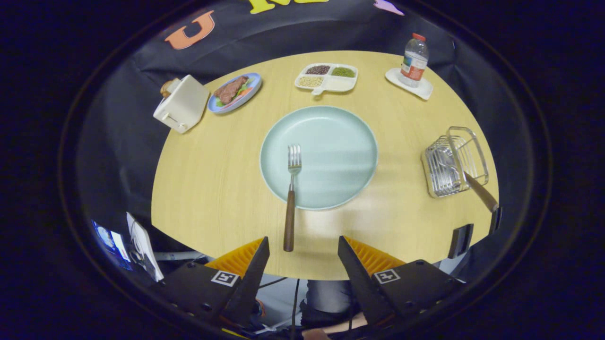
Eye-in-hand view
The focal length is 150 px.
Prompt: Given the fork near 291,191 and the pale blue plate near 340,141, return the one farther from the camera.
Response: pale blue plate

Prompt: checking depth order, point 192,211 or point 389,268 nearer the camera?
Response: point 389,268

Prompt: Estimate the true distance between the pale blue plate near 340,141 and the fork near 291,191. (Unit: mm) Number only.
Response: 132

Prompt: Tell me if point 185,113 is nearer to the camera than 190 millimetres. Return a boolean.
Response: false

